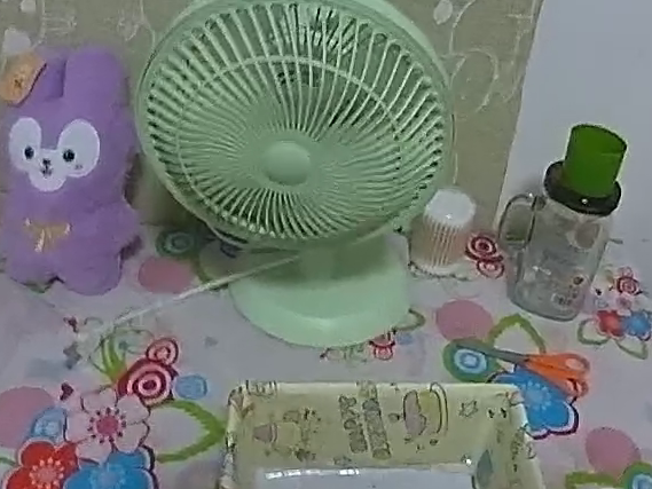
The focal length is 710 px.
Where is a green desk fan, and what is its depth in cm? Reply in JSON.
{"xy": [293, 104], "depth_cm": 41.8}
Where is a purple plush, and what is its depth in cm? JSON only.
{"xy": [70, 136], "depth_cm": 59.6}
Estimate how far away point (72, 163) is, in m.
0.598
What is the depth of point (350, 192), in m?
0.463
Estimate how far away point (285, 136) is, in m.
0.433
